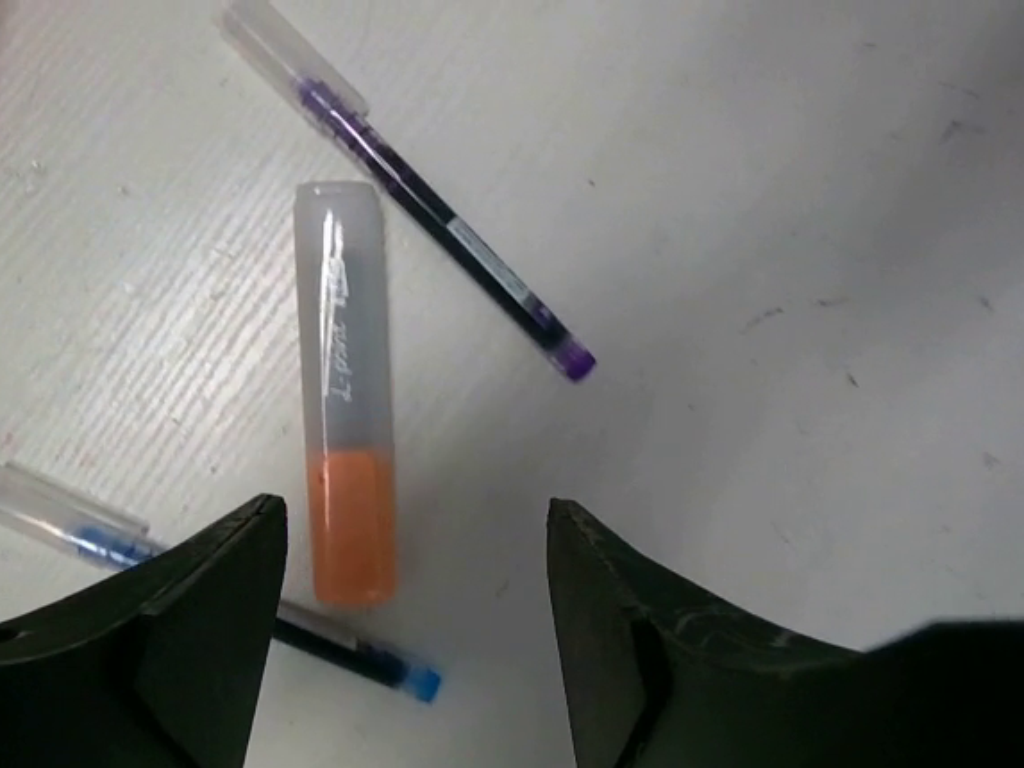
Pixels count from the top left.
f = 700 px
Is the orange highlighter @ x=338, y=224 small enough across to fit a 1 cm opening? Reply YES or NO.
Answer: NO
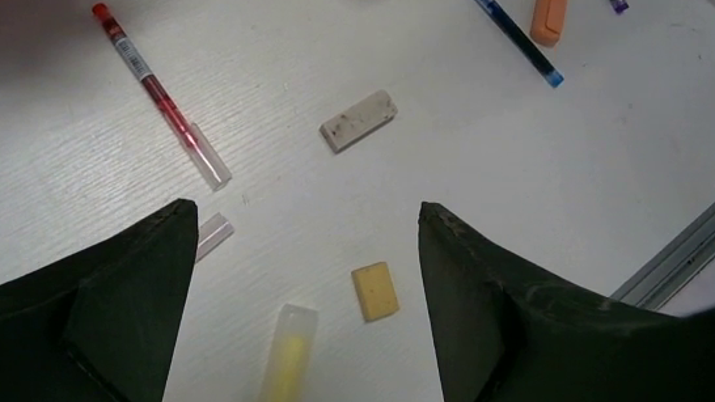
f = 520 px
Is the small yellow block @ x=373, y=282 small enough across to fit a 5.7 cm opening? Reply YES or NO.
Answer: YES
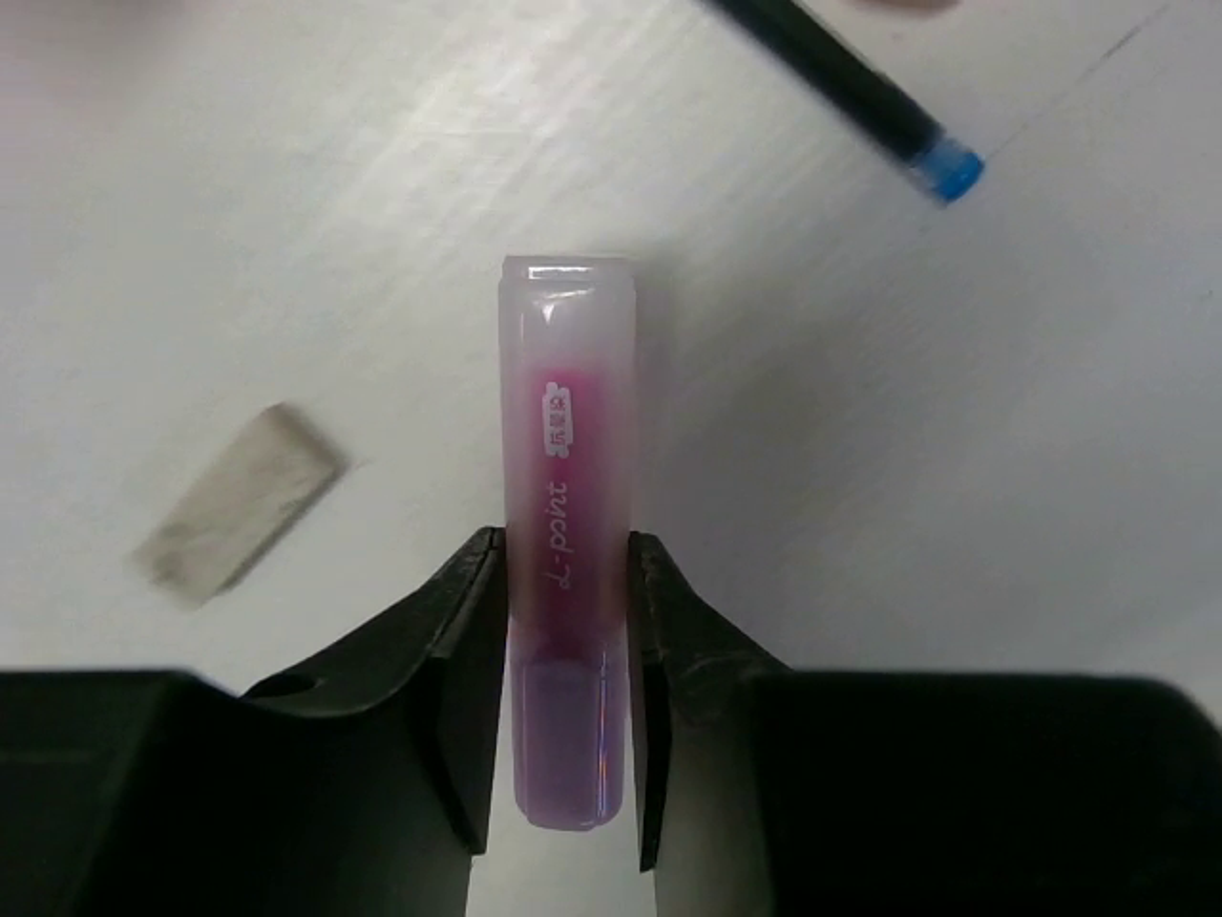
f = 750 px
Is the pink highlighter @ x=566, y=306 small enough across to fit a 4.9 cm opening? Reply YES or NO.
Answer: YES
